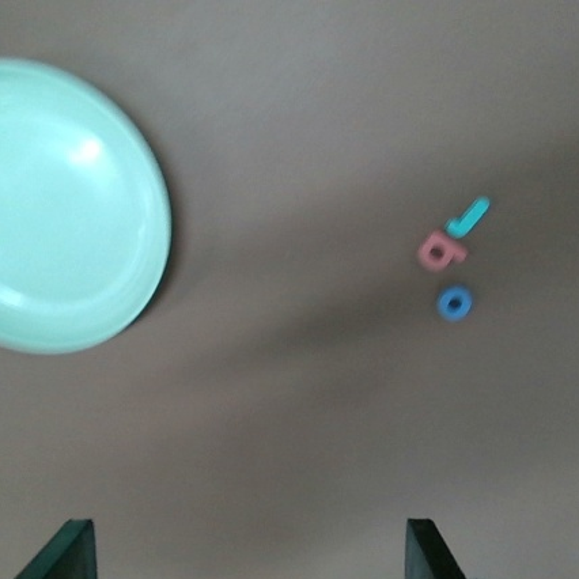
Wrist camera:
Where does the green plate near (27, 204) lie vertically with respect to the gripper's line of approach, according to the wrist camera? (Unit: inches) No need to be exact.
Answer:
Up by 5 inches
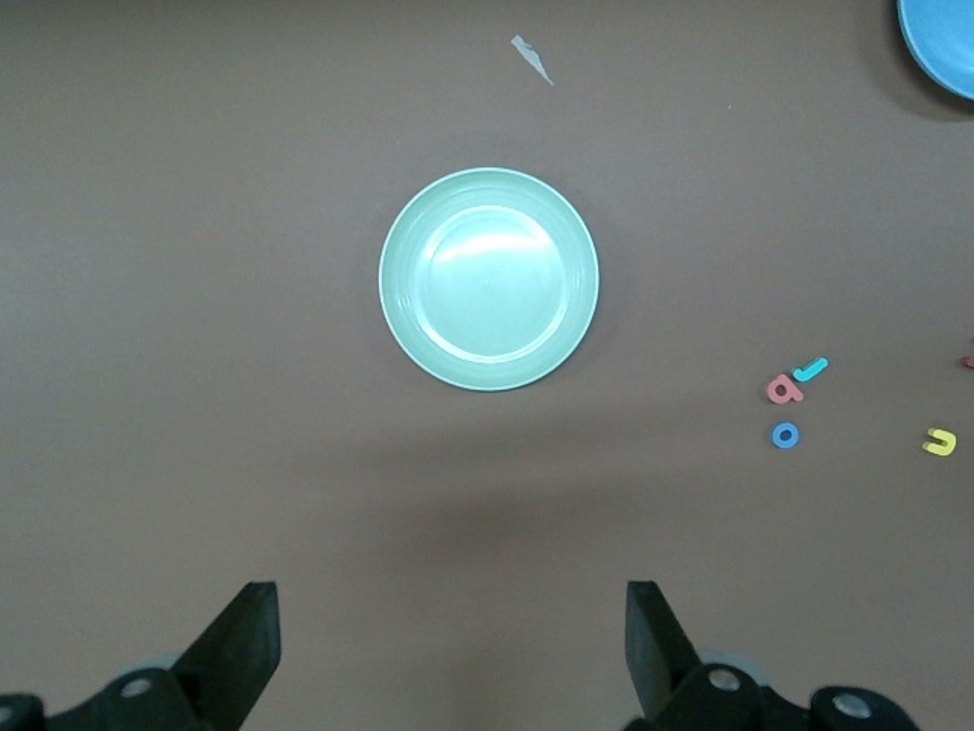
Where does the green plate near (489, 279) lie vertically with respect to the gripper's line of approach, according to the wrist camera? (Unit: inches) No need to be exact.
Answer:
Up by 4 inches
